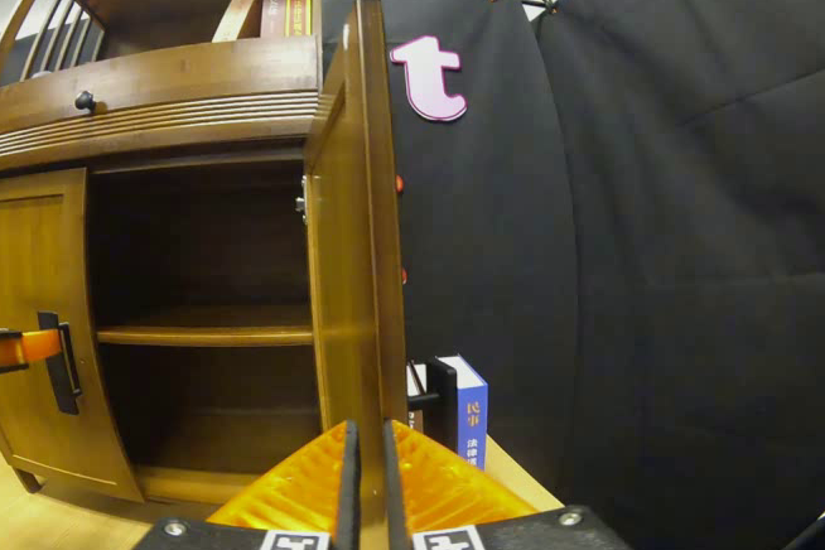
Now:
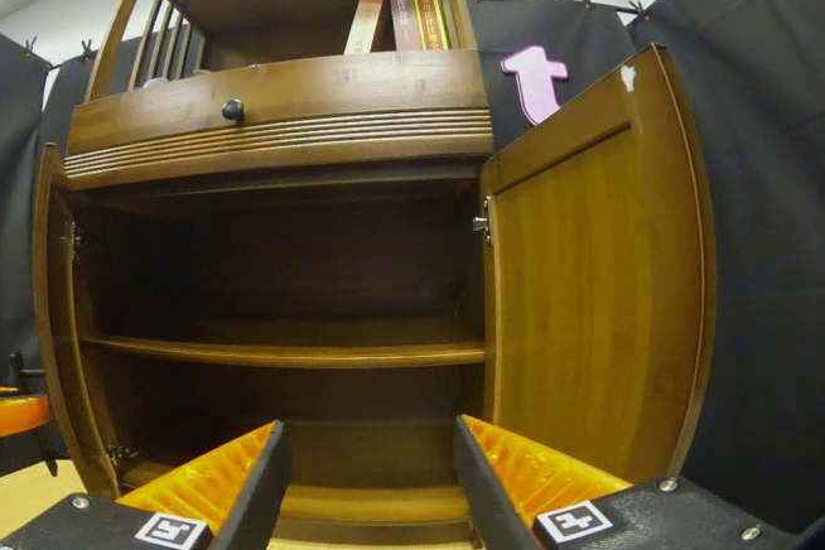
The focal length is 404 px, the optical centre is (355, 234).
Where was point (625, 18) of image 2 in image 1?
[531, 11]
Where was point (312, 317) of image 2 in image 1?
[184, 303]
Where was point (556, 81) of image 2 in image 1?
[447, 71]
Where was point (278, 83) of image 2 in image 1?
[136, 72]
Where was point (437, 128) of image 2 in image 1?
[268, 110]
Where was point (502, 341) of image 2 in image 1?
[319, 322]
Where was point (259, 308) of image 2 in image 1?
[136, 295]
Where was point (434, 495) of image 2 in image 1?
hidden
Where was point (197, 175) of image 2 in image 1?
[53, 163]
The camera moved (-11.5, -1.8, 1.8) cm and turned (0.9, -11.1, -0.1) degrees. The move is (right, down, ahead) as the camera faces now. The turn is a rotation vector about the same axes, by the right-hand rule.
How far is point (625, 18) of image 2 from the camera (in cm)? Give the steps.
Same point in image 1: (531, 11)
Lens distortion: too large to triangulate
Estimated depth ≈ 98.9 cm
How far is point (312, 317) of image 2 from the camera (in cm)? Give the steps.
Same point in image 1: (184, 303)
Lens distortion: too large to triangulate
Estimated depth ≈ 83.9 cm
